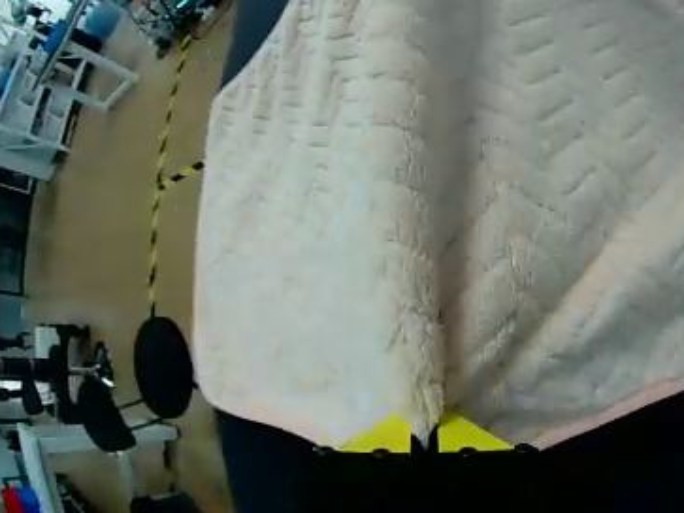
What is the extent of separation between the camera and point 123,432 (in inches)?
35.34

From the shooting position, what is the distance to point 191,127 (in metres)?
1.712

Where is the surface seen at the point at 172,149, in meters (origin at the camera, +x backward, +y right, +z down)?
(-1.765, -0.837, -0.501)

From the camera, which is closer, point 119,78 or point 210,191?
point 210,191

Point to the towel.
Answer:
(554,166)

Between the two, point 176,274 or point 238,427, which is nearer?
point 238,427

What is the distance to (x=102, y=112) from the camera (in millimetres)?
2490

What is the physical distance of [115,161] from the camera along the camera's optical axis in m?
2.140

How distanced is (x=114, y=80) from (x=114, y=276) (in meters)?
1.567

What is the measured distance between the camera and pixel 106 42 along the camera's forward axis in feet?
9.911

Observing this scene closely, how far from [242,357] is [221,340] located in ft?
0.096

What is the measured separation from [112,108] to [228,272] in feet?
9.249

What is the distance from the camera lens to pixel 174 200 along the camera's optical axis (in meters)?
1.675

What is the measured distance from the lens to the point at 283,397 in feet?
0.825

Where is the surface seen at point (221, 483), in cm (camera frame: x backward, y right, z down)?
(-127.1, -48.6, 82.9)

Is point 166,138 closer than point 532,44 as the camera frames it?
No

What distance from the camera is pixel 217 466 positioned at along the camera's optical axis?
128.9 cm

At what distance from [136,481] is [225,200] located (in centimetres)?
194.8
